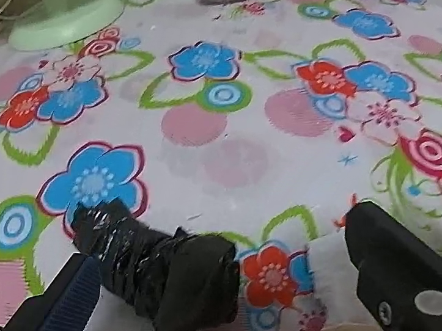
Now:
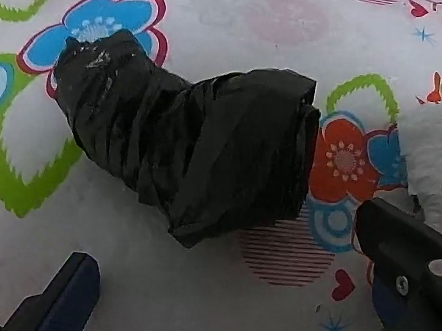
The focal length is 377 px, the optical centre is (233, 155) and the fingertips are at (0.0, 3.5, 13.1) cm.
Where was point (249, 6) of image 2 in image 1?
[208, 153]
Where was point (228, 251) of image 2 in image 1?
out of view
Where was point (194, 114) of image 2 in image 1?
[164, 263]
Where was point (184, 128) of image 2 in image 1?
[159, 271]
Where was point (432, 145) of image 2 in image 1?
[333, 263]
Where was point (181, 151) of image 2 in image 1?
[159, 285]
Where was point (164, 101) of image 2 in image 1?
[147, 250]
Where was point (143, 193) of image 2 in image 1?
[137, 309]
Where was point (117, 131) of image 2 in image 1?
[119, 269]
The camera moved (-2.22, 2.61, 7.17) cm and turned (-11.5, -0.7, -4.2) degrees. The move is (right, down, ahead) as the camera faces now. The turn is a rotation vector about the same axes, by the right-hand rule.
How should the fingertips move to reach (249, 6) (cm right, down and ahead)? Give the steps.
Match in image 1: (208, 153)
Lens distortion: too large to triangulate
Depth: about 20.1 cm
Right of the camera: about 0.9 cm
Down from the camera: about -8.4 cm
Offset = (right, down, depth) - fingertips = (0.9, -8.4, 20.1) - (0.0, 3.5, 13.1) = (0.9, -11.9, 7.0) cm
Would closing now pinch that exact spot? no
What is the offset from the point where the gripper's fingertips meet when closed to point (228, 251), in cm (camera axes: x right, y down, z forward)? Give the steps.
Match in image 1: out of view, so can't triangulate
Depth: about 12.3 cm
Right of the camera = (x - centre x) * depth / focal length = (228 - 233) * 12.3 / 377 = -0.2 cm
Down from the camera = (y - centre y) * depth / focal length = (251 - 155) * 12.3 / 377 = 3.1 cm
Offset = (right, down, depth) - fingertips = (-0.2, 3.1, 12.3) - (0.0, 3.5, 13.1) = (-0.2, -0.4, -0.8) cm
Would closing now pinch that exact spot? yes
